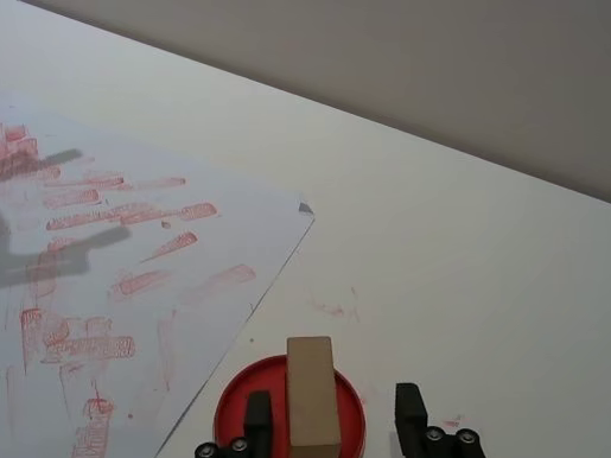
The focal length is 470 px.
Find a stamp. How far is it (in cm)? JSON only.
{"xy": [312, 398], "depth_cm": 17.7}
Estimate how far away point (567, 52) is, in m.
0.30
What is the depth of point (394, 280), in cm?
27.2
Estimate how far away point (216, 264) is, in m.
0.27
